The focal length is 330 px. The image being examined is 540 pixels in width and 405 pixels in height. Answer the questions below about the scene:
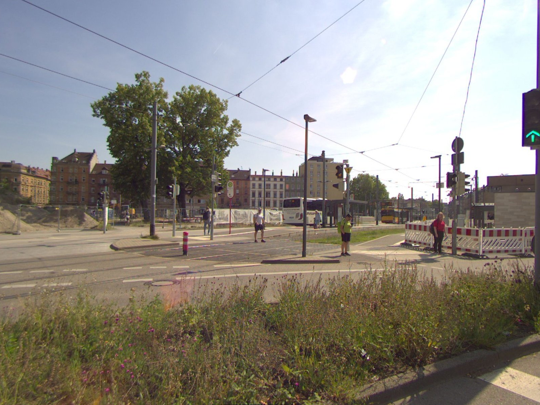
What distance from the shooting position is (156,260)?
393 inches

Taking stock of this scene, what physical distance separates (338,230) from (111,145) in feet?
144

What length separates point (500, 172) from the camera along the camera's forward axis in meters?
52.7

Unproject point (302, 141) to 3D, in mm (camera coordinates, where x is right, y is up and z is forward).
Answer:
(1104, 1995, 11405)

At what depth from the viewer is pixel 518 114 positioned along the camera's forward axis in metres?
5.37

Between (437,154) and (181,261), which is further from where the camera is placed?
(437,154)

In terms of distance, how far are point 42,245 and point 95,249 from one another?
294 cm

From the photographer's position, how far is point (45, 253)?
35.1 feet

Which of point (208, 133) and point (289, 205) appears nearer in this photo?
point (289, 205)

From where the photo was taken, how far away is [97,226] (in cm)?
2843

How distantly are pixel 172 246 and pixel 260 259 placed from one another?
16.6 feet

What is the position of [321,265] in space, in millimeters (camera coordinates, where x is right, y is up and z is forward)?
(1445, -1703, 9477)

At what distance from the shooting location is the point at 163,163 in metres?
46.2

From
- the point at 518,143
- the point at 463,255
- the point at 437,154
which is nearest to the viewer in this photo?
the point at 518,143

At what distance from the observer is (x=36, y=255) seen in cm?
1029

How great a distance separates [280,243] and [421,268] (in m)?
7.94

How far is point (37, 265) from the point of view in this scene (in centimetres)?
856

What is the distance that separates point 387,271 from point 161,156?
42596 millimetres

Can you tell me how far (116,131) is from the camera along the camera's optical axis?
4278 cm

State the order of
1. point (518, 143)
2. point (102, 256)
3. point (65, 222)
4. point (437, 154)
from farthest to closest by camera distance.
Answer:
1. point (65, 222)
2. point (437, 154)
3. point (102, 256)
4. point (518, 143)

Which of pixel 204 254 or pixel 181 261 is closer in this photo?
pixel 181 261

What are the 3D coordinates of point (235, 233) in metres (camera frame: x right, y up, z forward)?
(-2.28, -1.91, 21.35)

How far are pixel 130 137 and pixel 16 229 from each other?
23496 mm
